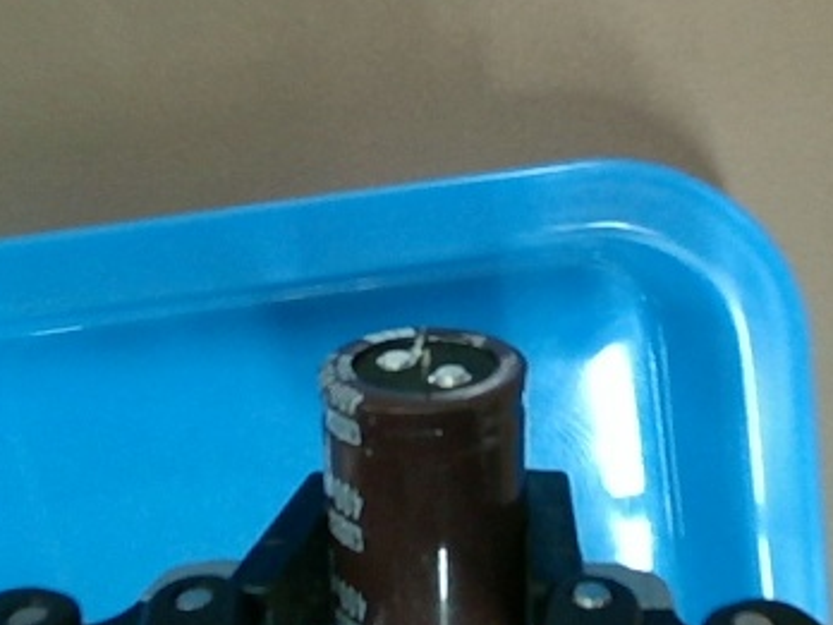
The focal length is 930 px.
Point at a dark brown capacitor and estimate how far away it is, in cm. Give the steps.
Pixel: (424, 401)
Edges: (328, 512), (521, 510)
Apparent size = √((521 - 328)² + (512 - 510)²) = 193 px
Real size ≈ 2.7 cm
Distance from the camera = focal length × real size / apparent size = 930 × 2.7 / 193 = 13.0 cm
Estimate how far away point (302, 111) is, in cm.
18.3
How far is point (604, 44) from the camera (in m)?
0.181
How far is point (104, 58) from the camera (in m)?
0.181
